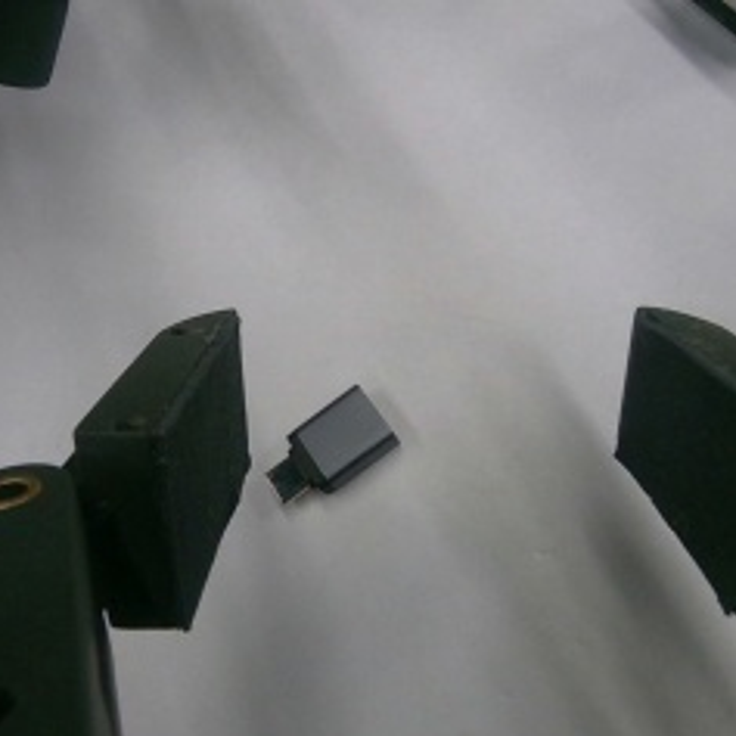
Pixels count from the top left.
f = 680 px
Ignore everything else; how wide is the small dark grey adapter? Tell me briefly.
The true width of the small dark grey adapter is 1.4 centimetres.
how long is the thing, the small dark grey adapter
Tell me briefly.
End to end, the small dark grey adapter spans about 2.6 centimetres.
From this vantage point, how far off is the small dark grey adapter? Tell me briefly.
Along the camera's viewing axis, the small dark grey adapter is 13.2 centimetres out.
